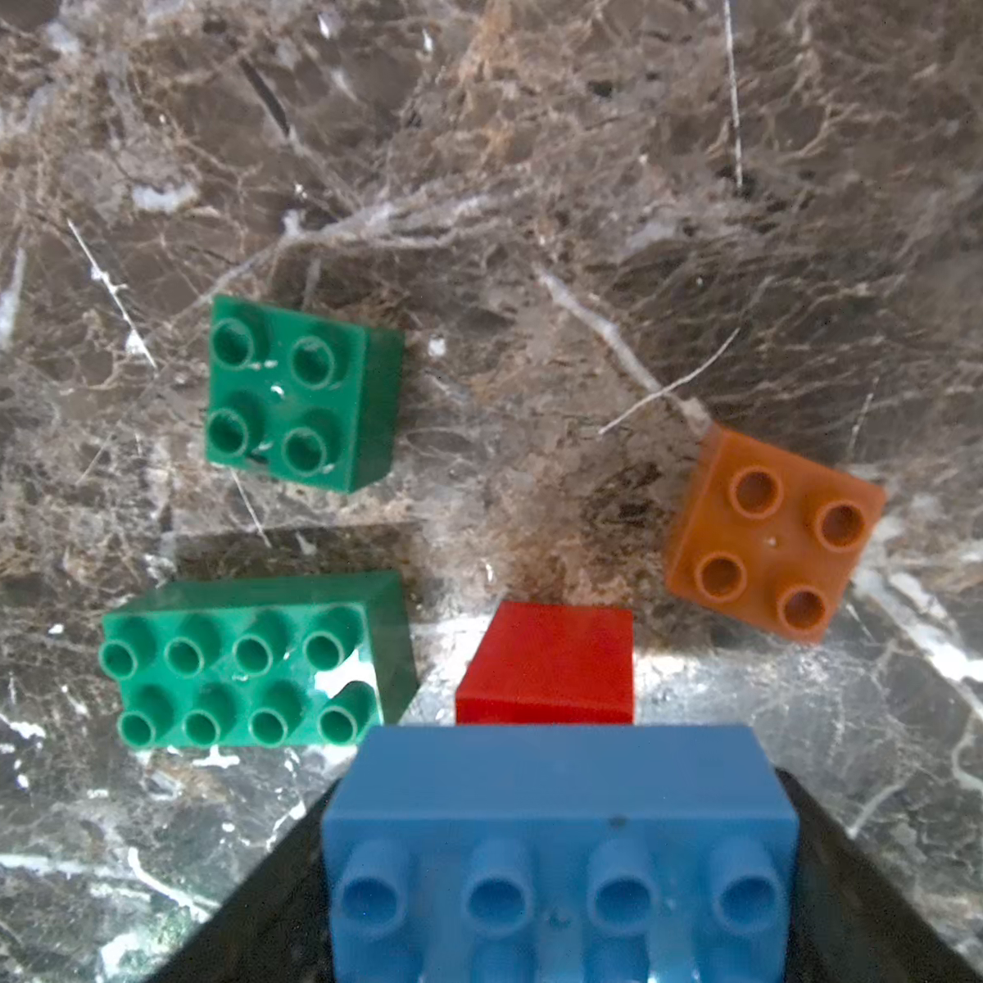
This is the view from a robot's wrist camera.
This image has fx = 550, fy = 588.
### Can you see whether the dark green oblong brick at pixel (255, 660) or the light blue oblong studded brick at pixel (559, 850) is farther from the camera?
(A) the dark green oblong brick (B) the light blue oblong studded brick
A

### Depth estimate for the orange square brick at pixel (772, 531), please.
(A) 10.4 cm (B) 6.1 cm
A

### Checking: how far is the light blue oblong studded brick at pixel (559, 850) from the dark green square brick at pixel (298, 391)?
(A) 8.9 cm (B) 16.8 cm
A

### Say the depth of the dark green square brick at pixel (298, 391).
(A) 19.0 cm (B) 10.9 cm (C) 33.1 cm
B

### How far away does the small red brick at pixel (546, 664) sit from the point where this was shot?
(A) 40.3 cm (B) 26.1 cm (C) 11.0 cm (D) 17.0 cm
C

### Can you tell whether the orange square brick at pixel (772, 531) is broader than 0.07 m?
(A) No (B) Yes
A

